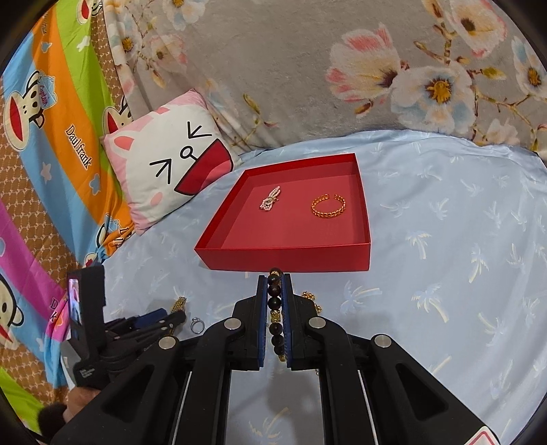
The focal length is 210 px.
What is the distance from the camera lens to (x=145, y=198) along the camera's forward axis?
0.485m

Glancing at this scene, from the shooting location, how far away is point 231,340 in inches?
2.66

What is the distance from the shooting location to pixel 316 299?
23.8cm

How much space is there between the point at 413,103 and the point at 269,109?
1.207 feet

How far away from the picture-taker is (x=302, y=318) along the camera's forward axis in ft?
0.255

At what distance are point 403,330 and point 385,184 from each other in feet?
0.878

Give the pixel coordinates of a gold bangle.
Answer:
(328, 206)

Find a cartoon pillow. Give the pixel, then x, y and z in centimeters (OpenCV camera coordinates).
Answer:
[164,170], at (-28.8, -15.5, 48.4)

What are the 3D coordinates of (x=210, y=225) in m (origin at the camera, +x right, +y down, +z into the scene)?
(-0.106, -0.009, 0.338)

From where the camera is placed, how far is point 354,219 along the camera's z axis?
1.035ft

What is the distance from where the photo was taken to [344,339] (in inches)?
2.44

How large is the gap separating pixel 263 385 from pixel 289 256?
0.501ft

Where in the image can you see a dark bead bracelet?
[275, 302]

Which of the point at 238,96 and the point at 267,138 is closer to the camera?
the point at 238,96

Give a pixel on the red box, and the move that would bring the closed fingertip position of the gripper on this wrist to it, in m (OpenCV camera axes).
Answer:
(291, 262), offset (0.019, 0.003, 0.134)

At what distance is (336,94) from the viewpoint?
40.7 centimetres

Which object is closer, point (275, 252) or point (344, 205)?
point (275, 252)

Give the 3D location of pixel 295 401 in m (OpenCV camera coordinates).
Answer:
(0.020, 0.164, 0.155)

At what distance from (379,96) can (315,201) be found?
0.300 meters

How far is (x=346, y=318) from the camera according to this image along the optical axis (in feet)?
0.680

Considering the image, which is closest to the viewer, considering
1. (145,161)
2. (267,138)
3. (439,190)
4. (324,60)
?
(439,190)
